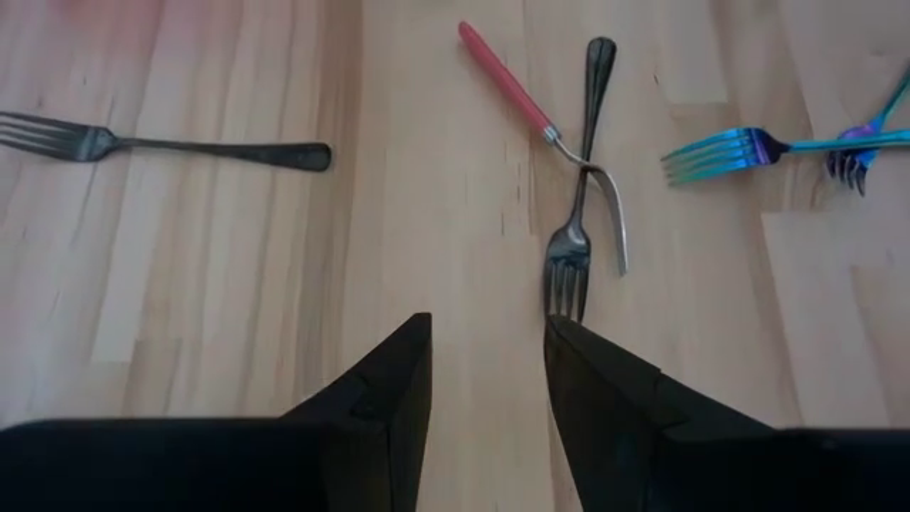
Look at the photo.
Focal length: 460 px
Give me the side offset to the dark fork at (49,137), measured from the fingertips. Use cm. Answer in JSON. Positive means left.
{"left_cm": 27.1}
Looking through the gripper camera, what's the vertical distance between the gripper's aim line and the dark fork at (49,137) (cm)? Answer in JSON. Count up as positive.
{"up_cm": 3.0}
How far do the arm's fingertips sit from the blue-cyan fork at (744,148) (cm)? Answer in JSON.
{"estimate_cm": 24.3}
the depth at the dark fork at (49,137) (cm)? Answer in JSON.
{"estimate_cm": 28.9}
